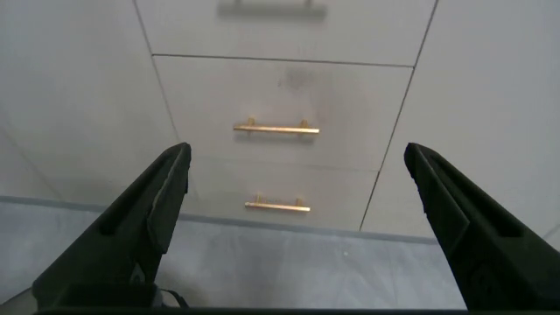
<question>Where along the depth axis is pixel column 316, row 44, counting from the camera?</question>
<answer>approx. 42.9 centimeters</answer>
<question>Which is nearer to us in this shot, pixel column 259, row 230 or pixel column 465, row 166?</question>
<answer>pixel column 465, row 166</answer>
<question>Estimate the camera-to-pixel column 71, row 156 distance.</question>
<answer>approx. 68.9 centimeters</answer>
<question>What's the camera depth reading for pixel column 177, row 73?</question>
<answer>approx. 48.2 centimeters</answer>
